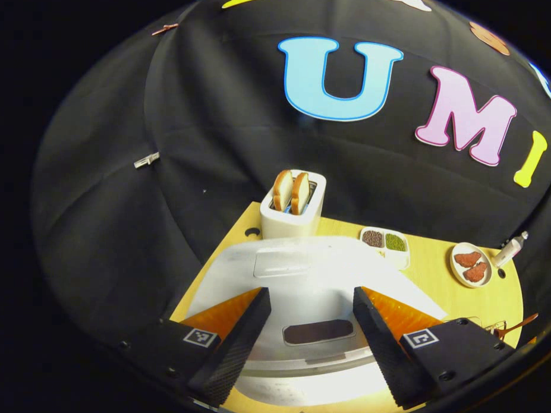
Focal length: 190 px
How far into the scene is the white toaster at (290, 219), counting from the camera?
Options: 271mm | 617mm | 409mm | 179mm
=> 409mm
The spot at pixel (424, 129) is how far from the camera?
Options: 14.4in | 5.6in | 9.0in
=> 14.4in
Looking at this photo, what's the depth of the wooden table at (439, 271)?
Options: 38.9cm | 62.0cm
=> 38.9cm
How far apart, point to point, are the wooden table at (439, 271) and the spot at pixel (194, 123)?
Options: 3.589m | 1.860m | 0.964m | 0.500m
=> 0.964m
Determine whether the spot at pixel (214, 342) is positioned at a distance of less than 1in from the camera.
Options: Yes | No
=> No
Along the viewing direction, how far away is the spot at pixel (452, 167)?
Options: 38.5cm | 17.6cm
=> 38.5cm
